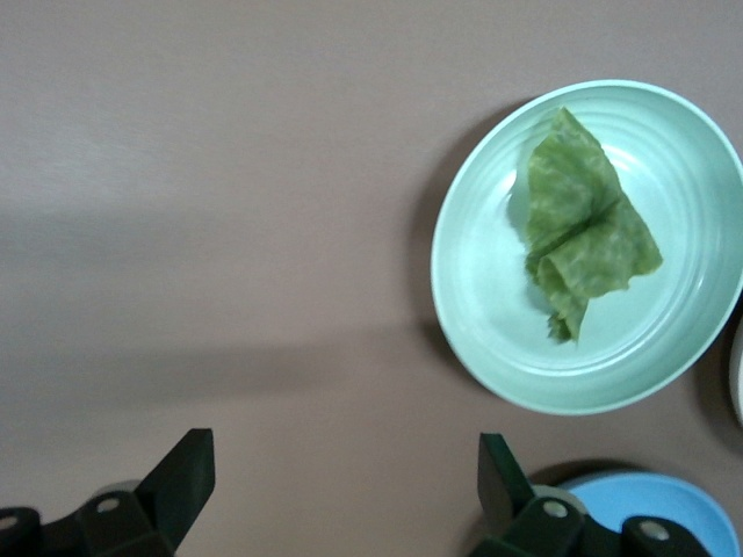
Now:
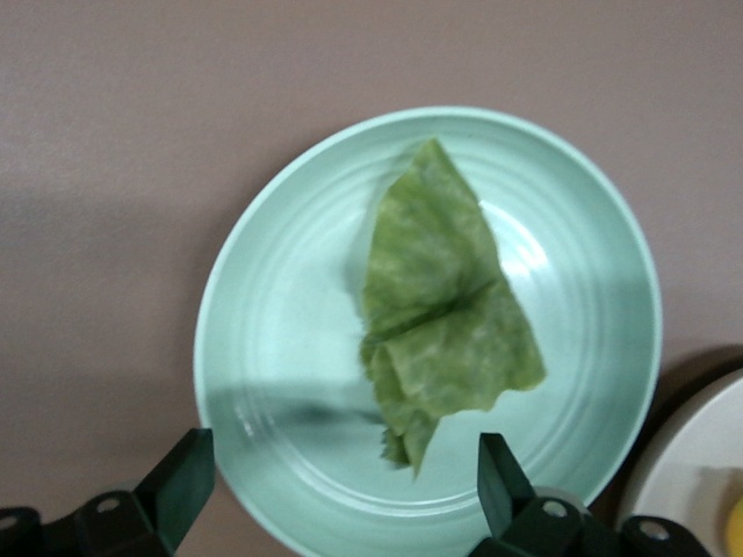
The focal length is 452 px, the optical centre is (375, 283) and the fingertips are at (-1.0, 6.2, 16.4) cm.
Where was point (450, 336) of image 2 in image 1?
[593, 243]
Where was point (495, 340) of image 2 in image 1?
[623, 241]
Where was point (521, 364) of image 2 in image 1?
[643, 256]
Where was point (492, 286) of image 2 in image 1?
[618, 203]
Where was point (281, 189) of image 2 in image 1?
[469, 168]
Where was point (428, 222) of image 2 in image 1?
[565, 167]
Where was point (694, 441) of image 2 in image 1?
out of view
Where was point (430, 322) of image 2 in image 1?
[574, 237]
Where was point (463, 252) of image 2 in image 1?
[593, 183]
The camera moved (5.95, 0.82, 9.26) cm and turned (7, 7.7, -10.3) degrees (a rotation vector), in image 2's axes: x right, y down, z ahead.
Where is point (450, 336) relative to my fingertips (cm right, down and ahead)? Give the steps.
Match in image 1: (593, 243)
Lens distortion: small
With the camera's turn undone = (593, 243) rotated by (-7, -7.7, 10.3) degrees = (521, 331)
Shift in x = 521 - 450 = 71 px
Pixels from centre = 521 - 375 = 146 px
Depth = (focal length · move right - pixels from centre · move ahead) / shift = (452 · 5.95 - 146 · 9.26) / 71 = (2689.4 - 1351.96) / 71 = 1337.44 / 71 = 18.8 cm
Right of the camera = (x - centre x) · depth / focal length = (450 - 375) · 18.8 / 452 = 3.1 cm
Down from the camera = (y - centre y) · depth / focal length = (336 - 283) · 18.8 / 452 = 2.2 cm
Offset = (right, down, depth) - fingertips = (3.1, 2.2, 18.8) - (-1.0, 6.2, 16.4) = (4.1, -4.0, 2.4) cm
Between the fingers? no
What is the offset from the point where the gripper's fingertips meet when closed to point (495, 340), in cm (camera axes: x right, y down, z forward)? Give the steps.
Match in image 1: (623, 241)
Lens distortion: too large to triangulate
Depth by eye ≈ 19.0 cm
Right of the camera = (x - centre x) · depth / focal length = (495 - 375) · 19.0 / 452 = 5.0 cm
Down from the camera = (y - centre y) · depth / focal length = (340 - 283) · 19.0 / 452 = 2.4 cm
Offset = (right, down, depth) - fingertips = (5.0, 2.4, 19.0) - (-1.0, 6.2, 16.4) = (6.0, -3.8, 2.6) cm
Between the fingers? no
